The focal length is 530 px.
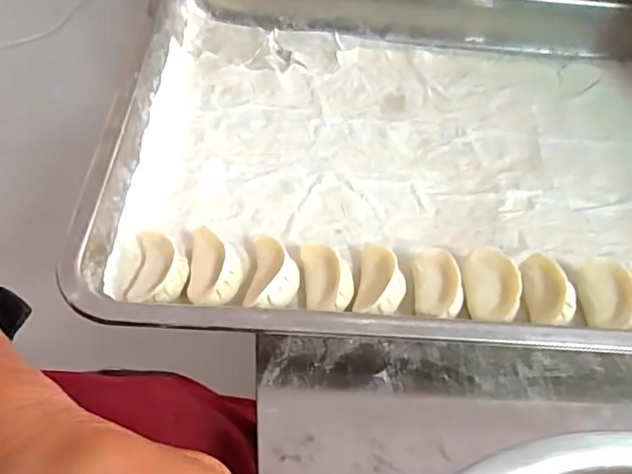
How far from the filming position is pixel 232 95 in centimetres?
44.3

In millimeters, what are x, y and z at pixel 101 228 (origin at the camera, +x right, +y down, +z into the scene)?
(-130, -5, 323)

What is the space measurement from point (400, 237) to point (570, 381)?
0.140m

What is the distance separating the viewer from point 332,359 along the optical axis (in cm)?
32.5

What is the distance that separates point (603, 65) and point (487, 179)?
193 millimetres

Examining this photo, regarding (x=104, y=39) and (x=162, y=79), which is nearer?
(x=162, y=79)

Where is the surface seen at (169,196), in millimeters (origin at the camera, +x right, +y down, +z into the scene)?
(-105, -29, 381)

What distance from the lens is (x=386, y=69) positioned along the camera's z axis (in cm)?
47.2

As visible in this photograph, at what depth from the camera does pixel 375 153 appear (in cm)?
41.8

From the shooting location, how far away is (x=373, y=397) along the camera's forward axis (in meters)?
0.314

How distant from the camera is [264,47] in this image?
478 mm

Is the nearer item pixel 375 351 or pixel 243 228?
pixel 375 351

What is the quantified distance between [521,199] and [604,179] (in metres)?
0.069

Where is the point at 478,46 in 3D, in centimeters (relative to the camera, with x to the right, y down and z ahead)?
(15.0, -17.6, 49.0)

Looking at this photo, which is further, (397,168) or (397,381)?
(397,168)

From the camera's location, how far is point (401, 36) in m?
0.490

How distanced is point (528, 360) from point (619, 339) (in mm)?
57

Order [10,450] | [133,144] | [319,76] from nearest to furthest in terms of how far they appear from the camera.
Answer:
1. [10,450]
2. [133,144]
3. [319,76]

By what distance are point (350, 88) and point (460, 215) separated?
0.499 feet

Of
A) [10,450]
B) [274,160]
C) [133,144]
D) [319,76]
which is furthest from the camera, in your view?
[319,76]

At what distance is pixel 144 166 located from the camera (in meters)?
0.374

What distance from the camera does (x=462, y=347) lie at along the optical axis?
1.086ft

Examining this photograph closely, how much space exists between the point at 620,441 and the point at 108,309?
252 mm
